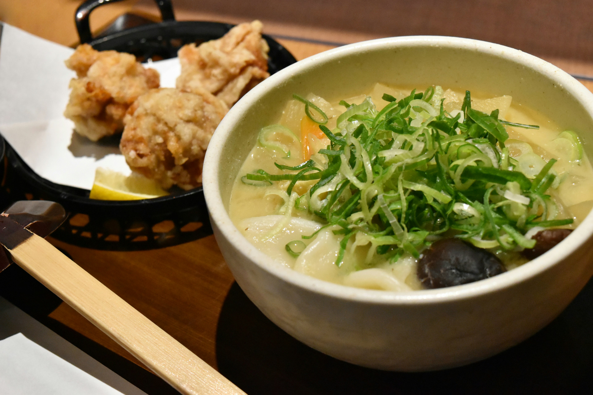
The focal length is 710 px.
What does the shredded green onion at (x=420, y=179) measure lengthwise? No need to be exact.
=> Lengthwise, the shredded green onion at (x=420, y=179) comes in at around 11 cm.
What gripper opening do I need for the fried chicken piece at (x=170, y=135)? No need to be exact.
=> To grasp the fried chicken piece at (x=170, y=135), the gripper must open about 5 cm.
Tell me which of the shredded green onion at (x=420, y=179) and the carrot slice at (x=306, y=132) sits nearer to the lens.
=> Looking at the shredded green onion at (x=420, y=179) and the carrot slice at (x=306, y=132), what sits nearer the lens is the shredded green onion.
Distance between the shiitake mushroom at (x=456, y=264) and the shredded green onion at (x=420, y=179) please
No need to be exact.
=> The estimated distance from the shredded green onion at (x=420, y=179) to the shiitake mushroom at (x=456, y=264) is 4 cm.
